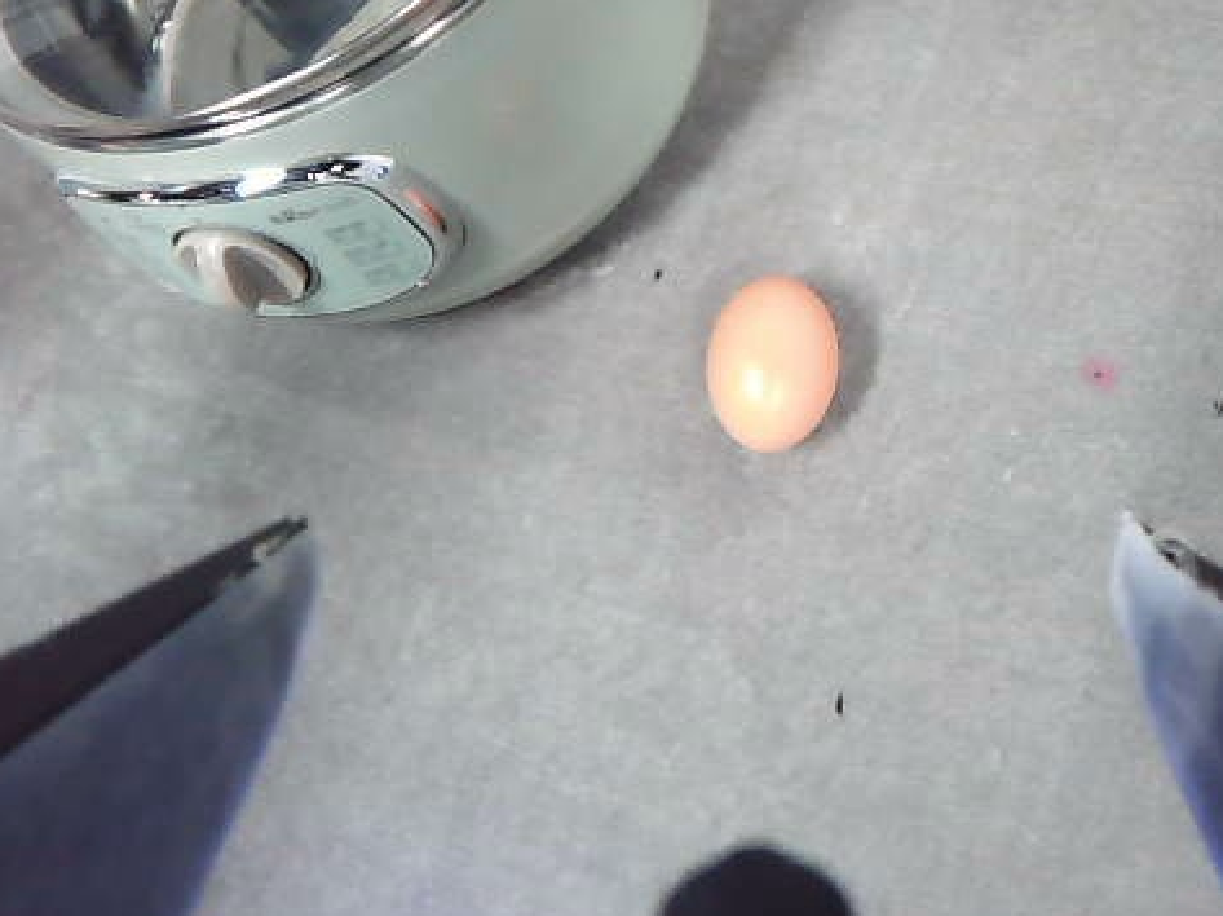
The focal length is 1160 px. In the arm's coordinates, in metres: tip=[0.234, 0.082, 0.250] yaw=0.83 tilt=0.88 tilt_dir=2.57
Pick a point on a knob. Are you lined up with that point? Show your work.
Knob: at (246, 275)
Spot straight below the gripper: (902, 798)
Error right in the picture ≈ -0.185 m
Error up in the picture ≈ 0.143 m
Picture right, in the arm's axes = (cos(yaw), sin(yaw)) = (cos(0.83), sin(0.83)) = (0.675, 0.738)
Picture up, in the arm's axes = (-sin(yaw), cos(yaw)) = (-0.738, 0.675)
Move = error right × picture right + error up × picture up = -0.185 × (0.675, 0.738) + 0.143 × (-0.738, 0.675) = (-0.230, -0.040) m
New position = tip + move = (0.234, 0.082) + (-0.230, -0.040) = (0.004, 0.042) m
Distance to move = √((-0.230)² + (-0.040)²) = 0.233 m
Lined up (within 0.02 m)? 0.233 ≥ 0.02, so no
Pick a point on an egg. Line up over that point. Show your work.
Egg: at (769, 366)
Spot straight below the gripper: (902, 798)
Error right in the picture ≈ -0.030 m
Error up in the picture ≈ 0.120 m
Picture right, in the arm's axes = (cos(yaw), sin(yaw)) = (cos(0.83), sin(0.83)) = (0.675, 0.738)
Picture up, in the arm's axes = (-sin(yaw), cos(yaw)) = (-0.738, 0.675)
Move = error right × picture right + error up × picture up = -0.030 × (0.675, 0.738) + 0.120 × (-0.738, 0.675) = (-0.109, 0.059) m
New position = tip + move = (0.234, 0.082) + (-0.109, 0.059) = (0.125, 0.141) m
Distance to move = √((-0.109)² + 0.059²) = 0.124 m
Lined up before the move (within 0.02 m)? 0.124 ≥ 0.02, so no
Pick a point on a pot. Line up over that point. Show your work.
Pot: at (334, 16)
Spot straight below the gripper: (902, 798)
Error right in the picture ≈ -0.212 m
Error up in the picture ≈ 0.300 m
Picture right, in the arm's axes = (cos(yaw), sin(yaw)) = (cos(0.83), sin(0.83)) = (0.675, 0.738)
Picture up, in the arm's axes = (-sin(yaw), cos(yaw)) = (-0.738, 0.675)
Move = error right × picture right + error up × picture up = -0.212 × (0.675, 0.738) + 0.300 × (-0.738, 0.675) = (-0.364, 0.046) m
New position = tip + move = (0.234, 0.082) + (-0.364, 0.046) = (-0.130, 0.128) m
Distance to move = √((-0.364)² + 0.046²) = 0.367 m
Lined up before the move (within 0.02 m)? 0.367 ≥ 0.02, so no
